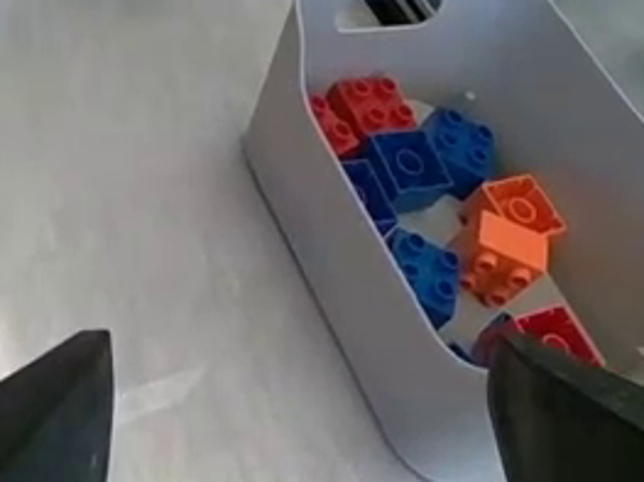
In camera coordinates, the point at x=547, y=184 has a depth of 38.3 centimetres.
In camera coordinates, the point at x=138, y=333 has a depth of 28.5 centimetres.
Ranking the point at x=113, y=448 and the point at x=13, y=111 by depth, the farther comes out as the point at x=13, y=111.
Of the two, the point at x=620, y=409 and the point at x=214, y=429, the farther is the point at x=214, y=429.
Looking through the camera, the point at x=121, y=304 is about 28.9 centimetres away.
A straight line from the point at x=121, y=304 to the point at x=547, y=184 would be 20.6 centimetres long.
